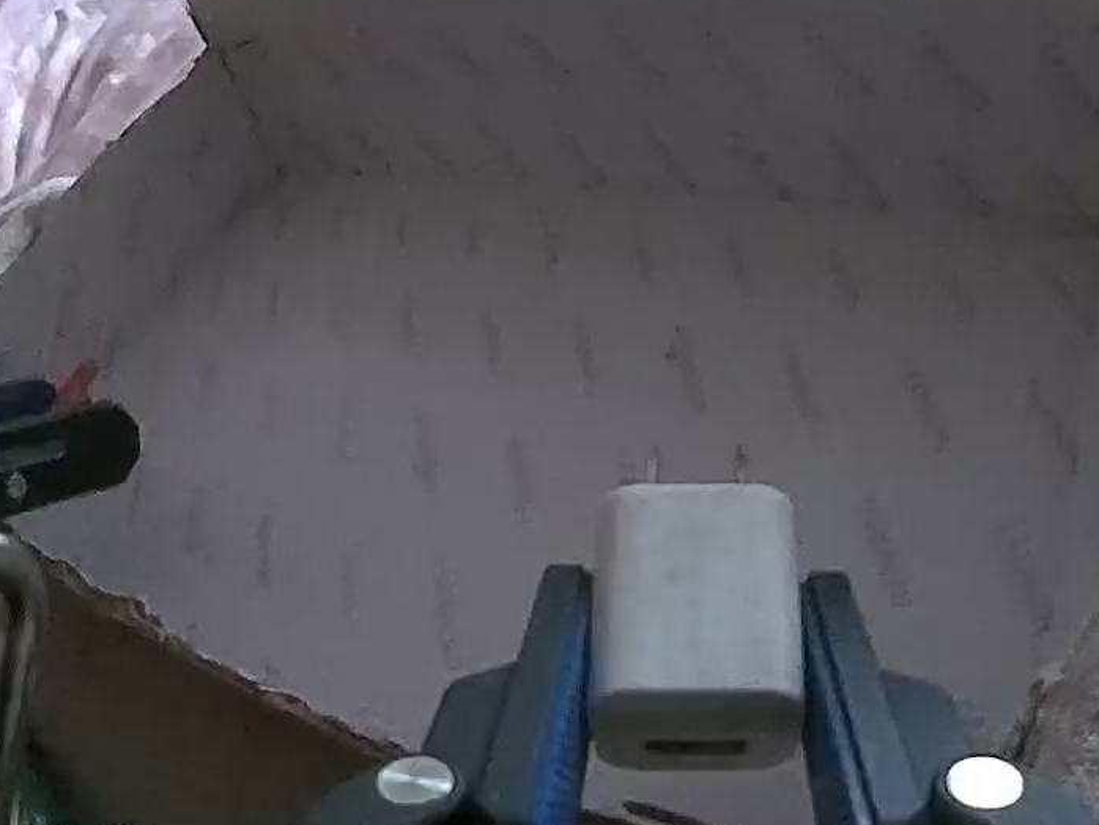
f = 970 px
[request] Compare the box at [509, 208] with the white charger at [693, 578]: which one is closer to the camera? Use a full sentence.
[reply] Between the white charger at [693, 578] and the box at [509, 208], the nearer to the camera turns out to be the white charger.
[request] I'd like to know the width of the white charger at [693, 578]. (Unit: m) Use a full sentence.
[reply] From the image, the width of the white charger at [693, 578] is estimated at 0.023 meters.
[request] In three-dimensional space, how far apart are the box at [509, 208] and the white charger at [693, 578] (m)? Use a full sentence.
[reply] The distance separating the box at [509, 208] and the white charger at [693, 578] is roughly 0.182 meters.
